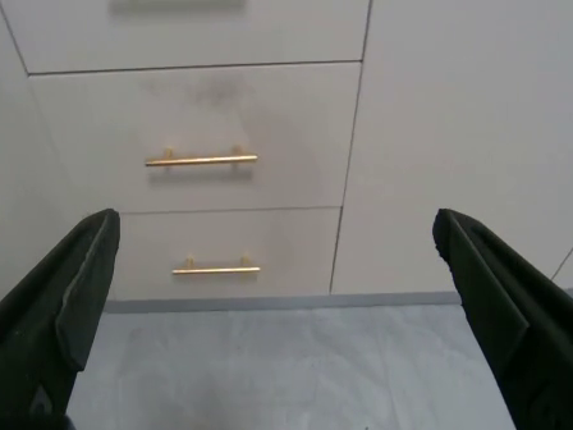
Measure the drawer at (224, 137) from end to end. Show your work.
Real size ≈ 38.7 cm
Edges: (56, 143), (351, 134)
Size in the image = sqrt((351 - 56)^2 + (143 - 134)^2) = 295 px
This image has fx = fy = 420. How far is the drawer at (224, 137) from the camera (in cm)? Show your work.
Distance from the camera = focal length * real size / size in the image = 420 * 38.7 / 295 = 55.1 cm
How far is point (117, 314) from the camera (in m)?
0.816
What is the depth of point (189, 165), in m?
0.572
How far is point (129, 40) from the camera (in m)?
0.452
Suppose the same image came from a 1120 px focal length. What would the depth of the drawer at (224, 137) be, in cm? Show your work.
Distance from the camera = focal length * real size / size in the image = 1120 * 38.7 / 295 = 146.9 cm
